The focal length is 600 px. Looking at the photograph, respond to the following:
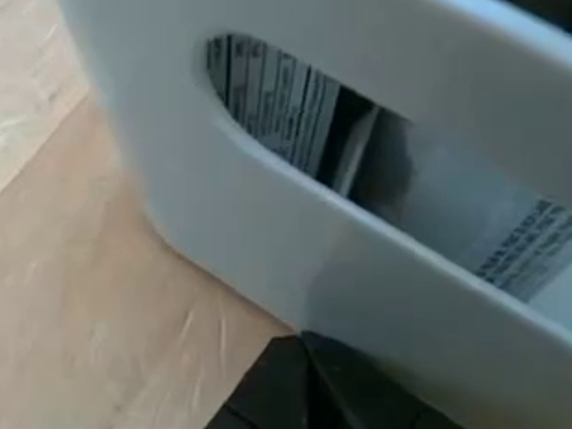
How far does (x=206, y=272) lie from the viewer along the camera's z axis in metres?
0.12

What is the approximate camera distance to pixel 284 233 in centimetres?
9.0

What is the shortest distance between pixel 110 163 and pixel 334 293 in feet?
0.20

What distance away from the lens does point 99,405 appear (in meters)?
0.10

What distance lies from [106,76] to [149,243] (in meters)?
0.05

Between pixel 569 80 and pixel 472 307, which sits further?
pixel 472 307

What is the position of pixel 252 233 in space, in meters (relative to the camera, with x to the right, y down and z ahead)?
(-0.005, 0.003, 0.095)

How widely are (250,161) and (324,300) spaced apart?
1.19 inches

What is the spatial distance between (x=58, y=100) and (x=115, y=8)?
0.242 ft

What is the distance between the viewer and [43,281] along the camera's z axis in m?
0.11

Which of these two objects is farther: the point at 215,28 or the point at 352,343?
the point at 352,343

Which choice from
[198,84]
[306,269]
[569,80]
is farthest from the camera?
[306,269]

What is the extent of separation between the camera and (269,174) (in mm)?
80

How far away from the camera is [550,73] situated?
0.155 feet

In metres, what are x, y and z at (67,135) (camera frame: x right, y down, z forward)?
(-0.049, -0.018, 0.132)

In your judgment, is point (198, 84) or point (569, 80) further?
point (198, 84)

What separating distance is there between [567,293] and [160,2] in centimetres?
10.1

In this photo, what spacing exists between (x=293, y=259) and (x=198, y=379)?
0.03 m

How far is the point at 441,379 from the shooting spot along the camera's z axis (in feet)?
0.32

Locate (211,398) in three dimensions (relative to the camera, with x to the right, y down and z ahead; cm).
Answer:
(-1.4, 3.3, 10.6)

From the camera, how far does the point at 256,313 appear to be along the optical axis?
11.6cm

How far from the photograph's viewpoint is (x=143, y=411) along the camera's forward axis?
103 mm

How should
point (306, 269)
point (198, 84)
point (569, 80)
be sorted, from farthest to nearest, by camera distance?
point (306, 269) → point (198, 84) → point (569, 80)
